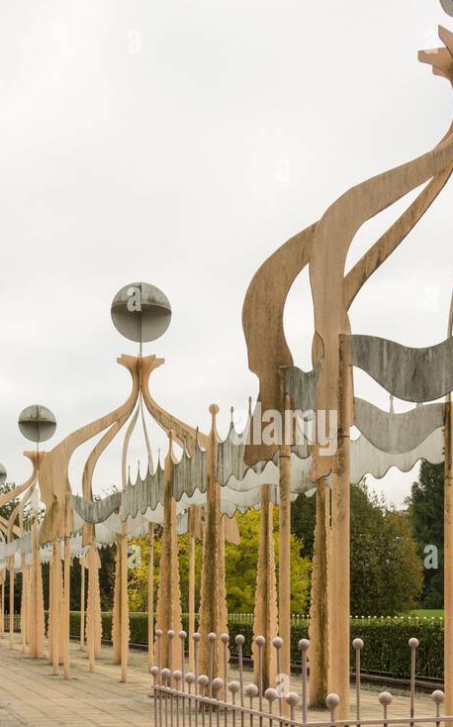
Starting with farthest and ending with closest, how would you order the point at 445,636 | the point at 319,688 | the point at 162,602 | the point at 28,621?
the point at 28,621 > the point at 162,602 > the point at 319,688 > the point at 445,636

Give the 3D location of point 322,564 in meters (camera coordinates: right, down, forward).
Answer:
(1.06, 2.20, 11.29)

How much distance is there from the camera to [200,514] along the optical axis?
15.6 m

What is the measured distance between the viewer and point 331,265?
6.91m

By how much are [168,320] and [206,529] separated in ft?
14.0

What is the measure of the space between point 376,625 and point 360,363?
1085cm

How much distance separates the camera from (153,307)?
594 inches

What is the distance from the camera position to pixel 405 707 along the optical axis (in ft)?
38.0

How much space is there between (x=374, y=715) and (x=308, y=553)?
22610mm

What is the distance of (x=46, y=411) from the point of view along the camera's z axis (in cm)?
2390

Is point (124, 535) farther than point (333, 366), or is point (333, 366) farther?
point (124, 535)

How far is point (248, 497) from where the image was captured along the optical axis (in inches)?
539

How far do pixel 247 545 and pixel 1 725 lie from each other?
40.4 feet

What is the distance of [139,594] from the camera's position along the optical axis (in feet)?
97.4

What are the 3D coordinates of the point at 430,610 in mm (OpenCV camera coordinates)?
(8633, 10409, 42879)

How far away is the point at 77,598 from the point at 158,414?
3967cm

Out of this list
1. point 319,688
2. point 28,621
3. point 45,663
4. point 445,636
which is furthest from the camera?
point 28,621

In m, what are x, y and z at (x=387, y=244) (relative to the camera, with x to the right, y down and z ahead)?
(1.10, -0.81, 7.18)

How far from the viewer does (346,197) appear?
699 centimetres

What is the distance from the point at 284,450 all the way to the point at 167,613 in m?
4.85

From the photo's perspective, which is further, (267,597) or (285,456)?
(267,597)

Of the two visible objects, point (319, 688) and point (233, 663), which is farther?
point (233, 663)

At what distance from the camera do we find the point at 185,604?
27.0 m
